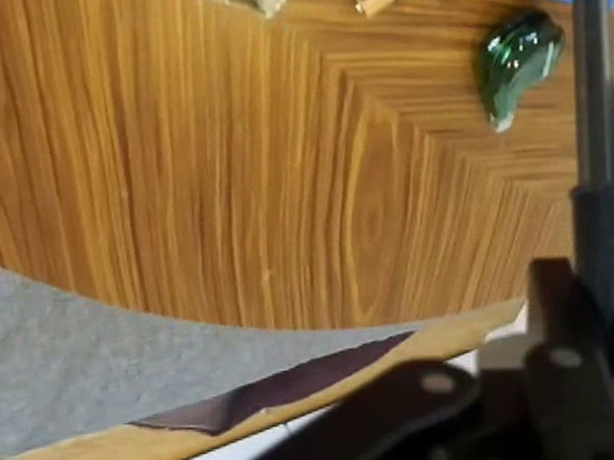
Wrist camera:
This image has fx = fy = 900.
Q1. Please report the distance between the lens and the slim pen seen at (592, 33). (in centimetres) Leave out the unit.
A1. 15.3

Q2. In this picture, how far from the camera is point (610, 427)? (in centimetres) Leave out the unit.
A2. 10.0

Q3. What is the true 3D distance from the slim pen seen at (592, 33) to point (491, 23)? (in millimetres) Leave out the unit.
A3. 340

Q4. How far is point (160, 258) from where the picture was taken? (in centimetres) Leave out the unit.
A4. 49.5

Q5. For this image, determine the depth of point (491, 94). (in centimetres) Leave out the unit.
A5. 50.6

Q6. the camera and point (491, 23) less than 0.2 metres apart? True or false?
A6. False.

